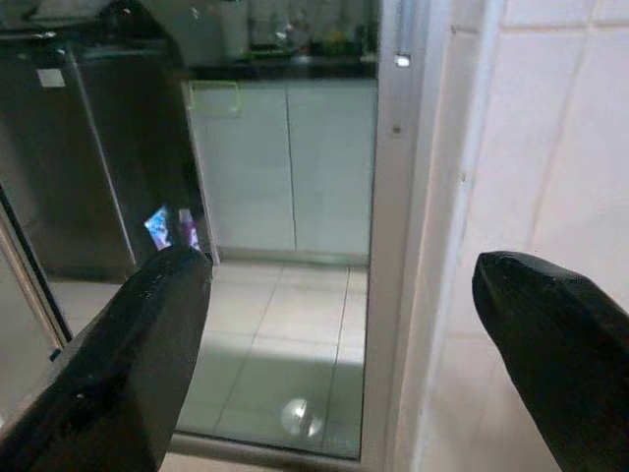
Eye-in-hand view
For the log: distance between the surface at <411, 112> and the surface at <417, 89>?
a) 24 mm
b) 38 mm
a
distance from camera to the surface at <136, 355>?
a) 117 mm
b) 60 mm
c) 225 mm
b
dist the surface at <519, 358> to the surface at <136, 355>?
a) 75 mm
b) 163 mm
a
